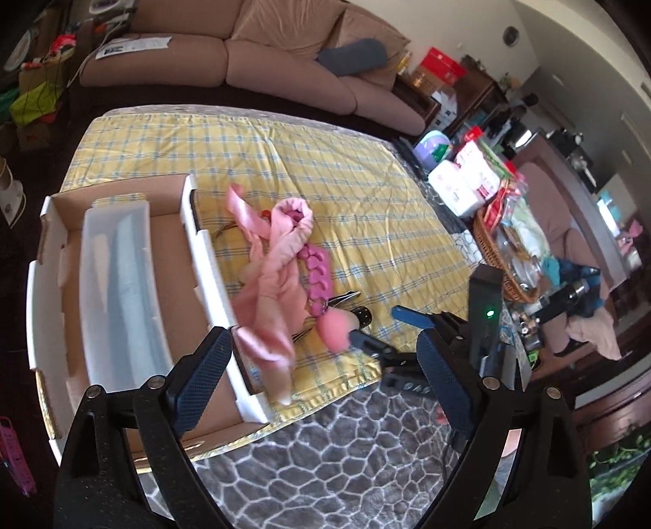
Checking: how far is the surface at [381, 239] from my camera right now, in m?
Measured from the camera, the surface at [381, 239] is 0.423 m away.
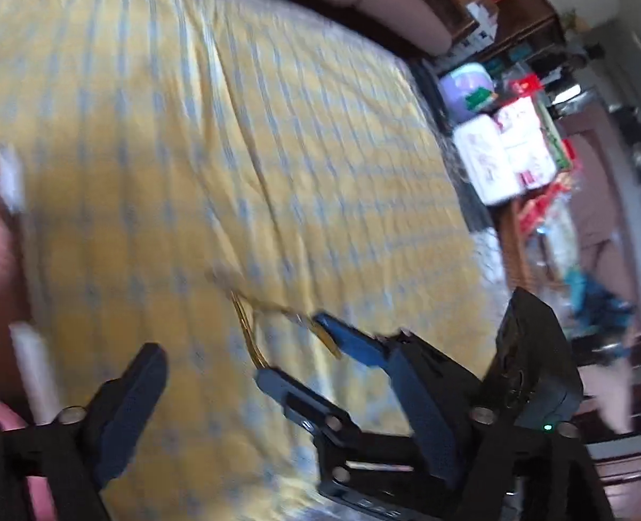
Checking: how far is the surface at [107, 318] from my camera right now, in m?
Measured from the camera, the surface at [107, 318] is 0.155 m away.
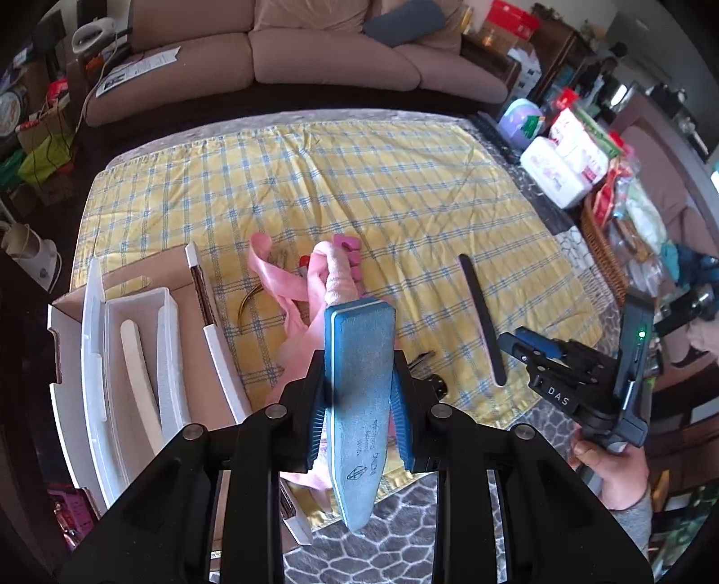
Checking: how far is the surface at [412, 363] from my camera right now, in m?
Measured from the camera, the surface at [412, 363] is 0.255 m away.
